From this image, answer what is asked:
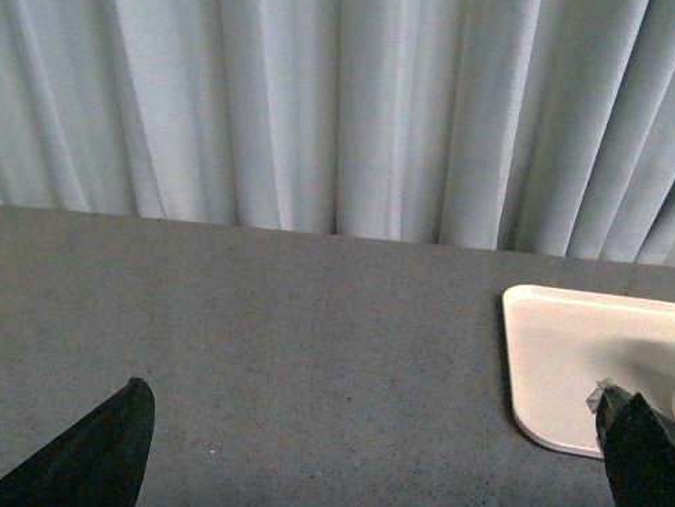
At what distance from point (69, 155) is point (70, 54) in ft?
0.43

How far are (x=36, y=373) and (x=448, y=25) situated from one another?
1.759 ft

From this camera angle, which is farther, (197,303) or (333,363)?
(197,303)

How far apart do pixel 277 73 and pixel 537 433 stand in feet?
1.51

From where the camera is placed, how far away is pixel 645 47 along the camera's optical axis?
0.55 m

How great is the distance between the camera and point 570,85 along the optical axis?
59.6cm

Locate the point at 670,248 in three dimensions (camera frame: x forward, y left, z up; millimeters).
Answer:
(677, -407, 5)

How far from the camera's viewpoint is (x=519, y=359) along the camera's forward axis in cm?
49.4

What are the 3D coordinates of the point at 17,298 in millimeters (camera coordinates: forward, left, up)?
(555, 334, -46)

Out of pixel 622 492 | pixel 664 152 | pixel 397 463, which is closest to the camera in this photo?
pixel 622 492

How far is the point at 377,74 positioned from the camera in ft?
1.99

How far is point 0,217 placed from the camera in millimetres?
750

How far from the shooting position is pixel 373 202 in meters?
0.70

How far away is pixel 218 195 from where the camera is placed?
2.457 feet

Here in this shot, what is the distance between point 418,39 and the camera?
609 millimetres

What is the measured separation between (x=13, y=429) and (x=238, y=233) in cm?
39.0

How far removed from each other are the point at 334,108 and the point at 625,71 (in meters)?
0.31

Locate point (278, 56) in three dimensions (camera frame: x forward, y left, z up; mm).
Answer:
(619, 66, 218)

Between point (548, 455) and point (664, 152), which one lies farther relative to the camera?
point (664, 152)

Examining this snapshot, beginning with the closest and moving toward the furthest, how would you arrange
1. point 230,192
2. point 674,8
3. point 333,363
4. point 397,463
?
point 397,463
point 333,363
point 674,8
point 230,192

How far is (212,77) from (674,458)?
66.2 cm

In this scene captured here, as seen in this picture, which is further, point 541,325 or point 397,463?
point 541,325

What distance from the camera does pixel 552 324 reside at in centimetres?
55.1
